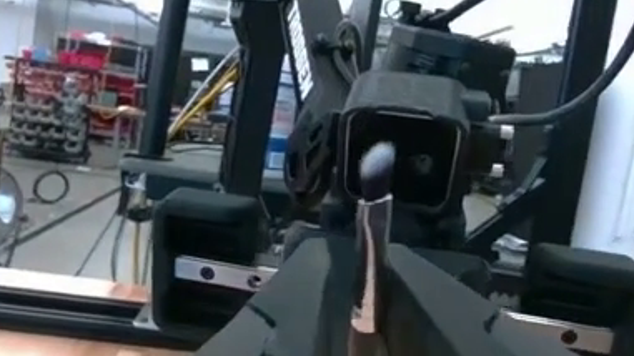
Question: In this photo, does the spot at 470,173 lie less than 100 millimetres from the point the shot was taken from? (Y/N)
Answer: N

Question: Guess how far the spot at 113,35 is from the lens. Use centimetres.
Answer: 489 centimetres

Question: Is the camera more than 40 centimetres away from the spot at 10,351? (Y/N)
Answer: Y

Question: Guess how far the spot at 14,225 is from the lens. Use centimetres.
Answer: 283 centimetres

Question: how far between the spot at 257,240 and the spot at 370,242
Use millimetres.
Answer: 122 millimetres

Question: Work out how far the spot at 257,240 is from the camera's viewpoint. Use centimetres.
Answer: 22 centimetres

